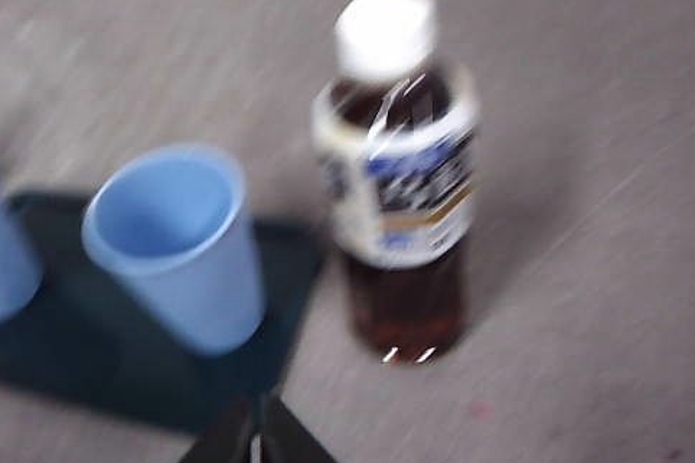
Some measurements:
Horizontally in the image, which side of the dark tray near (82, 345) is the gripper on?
Right
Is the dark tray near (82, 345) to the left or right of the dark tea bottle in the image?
Left
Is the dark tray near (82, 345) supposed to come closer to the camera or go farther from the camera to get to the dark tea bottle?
Closer
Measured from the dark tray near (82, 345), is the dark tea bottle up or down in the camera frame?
Up
